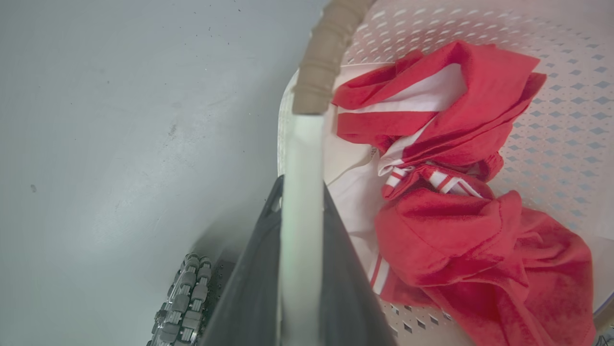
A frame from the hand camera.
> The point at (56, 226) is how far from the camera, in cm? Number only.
39.2
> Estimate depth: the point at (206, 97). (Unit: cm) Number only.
39.2
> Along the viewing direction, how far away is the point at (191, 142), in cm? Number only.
40.1
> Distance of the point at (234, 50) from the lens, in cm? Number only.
38.7
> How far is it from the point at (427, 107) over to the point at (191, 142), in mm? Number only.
363
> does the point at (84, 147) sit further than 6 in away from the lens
Yes.
